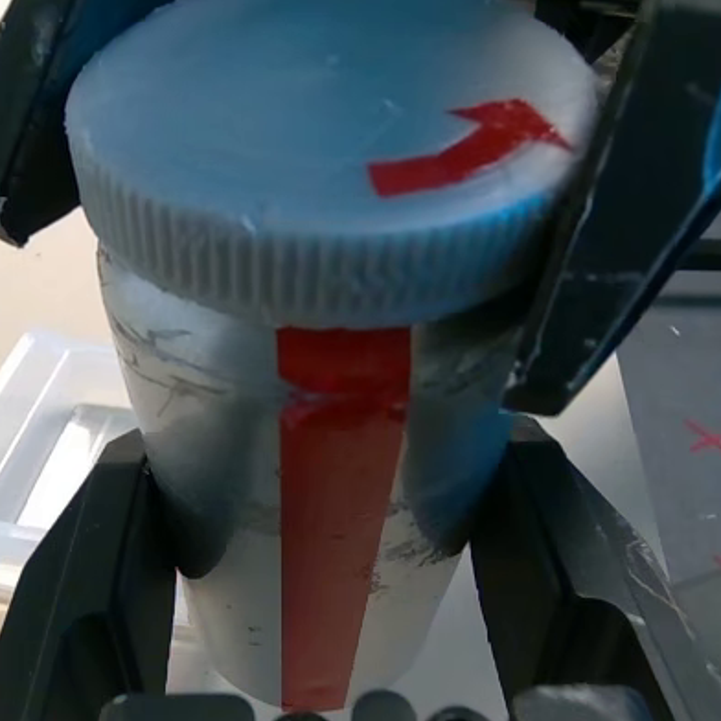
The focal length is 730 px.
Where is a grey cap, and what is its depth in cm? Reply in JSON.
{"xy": [309, 148], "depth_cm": 6.4}
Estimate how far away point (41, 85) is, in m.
0.087
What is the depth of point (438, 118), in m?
0.066
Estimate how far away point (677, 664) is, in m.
0.070
